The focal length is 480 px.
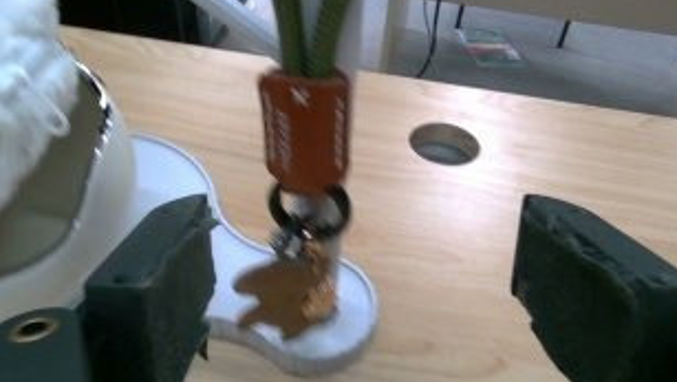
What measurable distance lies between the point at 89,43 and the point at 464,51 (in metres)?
1.62

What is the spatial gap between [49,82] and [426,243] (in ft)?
0.65

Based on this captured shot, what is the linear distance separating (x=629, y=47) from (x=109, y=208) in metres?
2.23

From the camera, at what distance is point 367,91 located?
0.39 meters

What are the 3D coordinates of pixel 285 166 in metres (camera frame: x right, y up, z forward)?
(-0.015, 0.007, 0.140)

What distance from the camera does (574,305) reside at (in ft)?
0.27

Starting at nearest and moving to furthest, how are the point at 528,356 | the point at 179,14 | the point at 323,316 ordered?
the point at 323,316
the point at 528,356
the point at 179,14

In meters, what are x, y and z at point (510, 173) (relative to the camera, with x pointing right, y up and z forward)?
(0.115, 0.012, 0.323)

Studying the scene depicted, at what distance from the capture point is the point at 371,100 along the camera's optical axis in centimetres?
38.0

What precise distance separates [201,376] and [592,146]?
304mm

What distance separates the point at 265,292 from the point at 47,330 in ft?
0.36

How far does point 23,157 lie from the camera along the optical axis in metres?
0.15

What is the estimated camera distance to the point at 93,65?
0.40m

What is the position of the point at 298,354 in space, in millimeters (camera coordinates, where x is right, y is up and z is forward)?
(-17, -70, 204)

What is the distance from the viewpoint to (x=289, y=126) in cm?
13.1

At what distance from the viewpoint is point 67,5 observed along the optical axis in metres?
1.24

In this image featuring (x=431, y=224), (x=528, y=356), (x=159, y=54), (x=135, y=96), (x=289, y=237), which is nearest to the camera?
(x=289, y=237)

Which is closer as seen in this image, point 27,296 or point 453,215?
point 27,296

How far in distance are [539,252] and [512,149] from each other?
0.27 metres

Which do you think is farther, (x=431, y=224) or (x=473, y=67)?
(x=473, y=67)

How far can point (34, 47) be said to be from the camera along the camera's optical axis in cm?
15.3

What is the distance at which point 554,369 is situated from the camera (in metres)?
0.22
